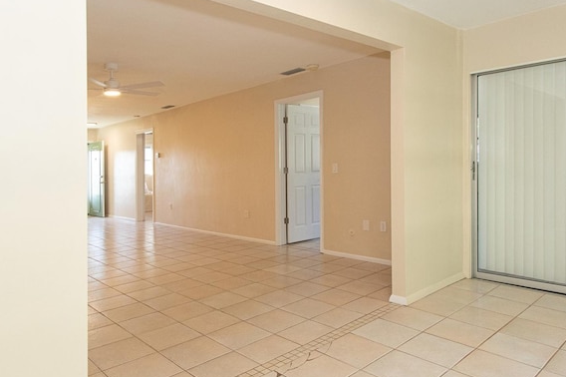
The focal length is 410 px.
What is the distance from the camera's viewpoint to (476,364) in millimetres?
2260

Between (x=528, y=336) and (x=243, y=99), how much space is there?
4.90 metres

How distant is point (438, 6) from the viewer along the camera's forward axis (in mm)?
3303

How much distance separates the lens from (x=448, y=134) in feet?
12.4

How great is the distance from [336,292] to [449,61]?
2366 millimetres

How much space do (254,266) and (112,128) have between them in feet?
23.2

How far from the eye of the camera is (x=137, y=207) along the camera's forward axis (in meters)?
9.30

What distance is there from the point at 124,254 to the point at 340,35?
413 cm

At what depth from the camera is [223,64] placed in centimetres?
483

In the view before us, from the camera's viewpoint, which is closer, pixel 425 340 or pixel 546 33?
pixel 425 340

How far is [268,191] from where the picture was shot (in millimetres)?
6006

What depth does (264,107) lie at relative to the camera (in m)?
6.00

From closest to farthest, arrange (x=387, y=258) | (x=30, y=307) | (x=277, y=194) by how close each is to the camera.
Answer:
(x=30, y=307) < (x=387, y=258) < (x=277, y=194)

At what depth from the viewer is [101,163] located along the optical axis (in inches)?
409

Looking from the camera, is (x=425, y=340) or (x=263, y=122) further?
(x=263, y=122)

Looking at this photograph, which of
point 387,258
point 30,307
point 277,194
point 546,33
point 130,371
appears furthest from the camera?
point 277,194

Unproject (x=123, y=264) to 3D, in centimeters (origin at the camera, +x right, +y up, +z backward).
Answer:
(-191, -91, -490)

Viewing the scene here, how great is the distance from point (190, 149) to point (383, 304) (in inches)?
205

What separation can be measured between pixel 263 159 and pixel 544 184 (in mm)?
3612

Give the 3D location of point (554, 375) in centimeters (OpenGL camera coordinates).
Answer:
(142, -98, -213)

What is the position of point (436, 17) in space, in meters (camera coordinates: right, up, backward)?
(1.33, 1.48, -3.54)

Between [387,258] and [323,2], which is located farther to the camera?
[387,258]

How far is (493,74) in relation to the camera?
3.82m
